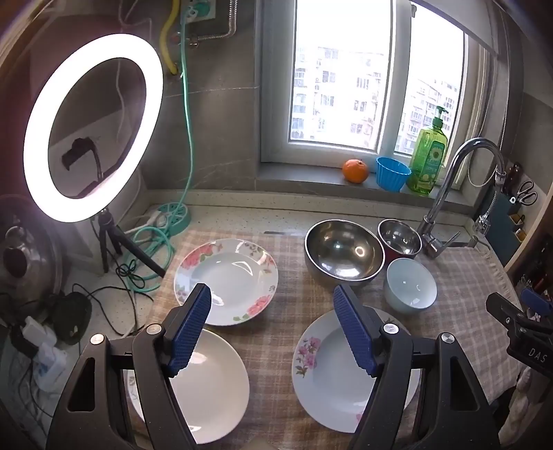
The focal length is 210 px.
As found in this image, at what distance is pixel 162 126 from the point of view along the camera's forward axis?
456 mm

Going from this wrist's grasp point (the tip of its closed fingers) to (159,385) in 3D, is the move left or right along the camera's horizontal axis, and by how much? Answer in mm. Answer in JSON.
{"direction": "left", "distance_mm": 33}

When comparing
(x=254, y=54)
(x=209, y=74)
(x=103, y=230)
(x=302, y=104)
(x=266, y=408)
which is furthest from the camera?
(x=302, y=104)

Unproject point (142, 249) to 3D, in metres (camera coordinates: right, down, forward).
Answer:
(-0.312, 0.045, 0.439)

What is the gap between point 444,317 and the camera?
0.297m

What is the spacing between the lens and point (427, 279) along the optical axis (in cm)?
31.2

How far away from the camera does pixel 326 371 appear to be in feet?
0.804

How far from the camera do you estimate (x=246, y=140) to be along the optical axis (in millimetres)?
484

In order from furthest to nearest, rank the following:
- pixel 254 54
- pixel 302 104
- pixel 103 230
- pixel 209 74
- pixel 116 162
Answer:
1. pixel 302 104
2. pixel 209 74
3. pixel 254 54
4. pixel 103 230
5. pixel 116 162

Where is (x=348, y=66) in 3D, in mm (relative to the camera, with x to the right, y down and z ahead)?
(219, -466, 448)

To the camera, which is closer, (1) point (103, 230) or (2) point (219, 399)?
(2) point (219, 399)

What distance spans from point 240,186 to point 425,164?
1.797 ft

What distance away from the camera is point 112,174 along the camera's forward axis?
0.262m

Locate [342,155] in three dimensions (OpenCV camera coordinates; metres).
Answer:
(0.215, -0.229, 0.603)

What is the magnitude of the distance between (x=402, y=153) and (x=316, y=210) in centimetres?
40.2

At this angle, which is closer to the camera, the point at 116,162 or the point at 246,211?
the point at 116,162

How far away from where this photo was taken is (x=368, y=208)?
0.569 metres

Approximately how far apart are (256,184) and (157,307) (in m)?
0.392

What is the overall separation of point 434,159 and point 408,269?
14.74 inches

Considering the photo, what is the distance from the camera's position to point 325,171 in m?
0.601

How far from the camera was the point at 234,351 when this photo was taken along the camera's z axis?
25.1 centimetres

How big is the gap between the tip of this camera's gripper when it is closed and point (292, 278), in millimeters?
259

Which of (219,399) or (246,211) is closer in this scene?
(219,399)

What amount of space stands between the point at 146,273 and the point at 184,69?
419 mm

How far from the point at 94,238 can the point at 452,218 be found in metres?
1.083

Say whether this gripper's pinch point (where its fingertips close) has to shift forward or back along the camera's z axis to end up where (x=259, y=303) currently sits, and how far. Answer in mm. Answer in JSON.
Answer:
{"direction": "forward", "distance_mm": 183}

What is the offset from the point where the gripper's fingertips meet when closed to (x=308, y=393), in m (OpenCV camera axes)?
(0.047, 0.176, 0.082)
